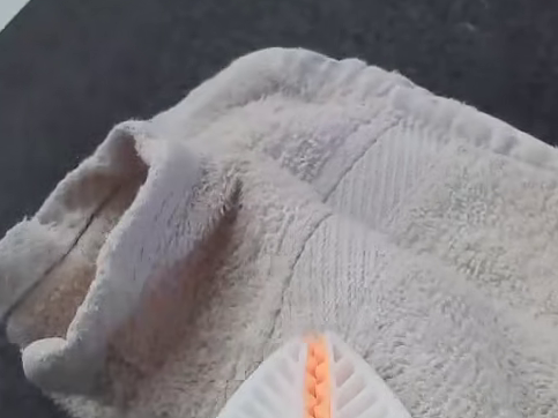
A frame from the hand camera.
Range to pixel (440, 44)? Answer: Approximately 22.5 centimeters.
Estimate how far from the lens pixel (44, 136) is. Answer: The camera is 30.3 centimeters from pixel (44, 136).
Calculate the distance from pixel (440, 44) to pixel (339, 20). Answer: They're about 5.1 centimeters apart.
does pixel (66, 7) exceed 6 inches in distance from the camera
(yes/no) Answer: yes
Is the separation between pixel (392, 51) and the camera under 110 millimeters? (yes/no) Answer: no
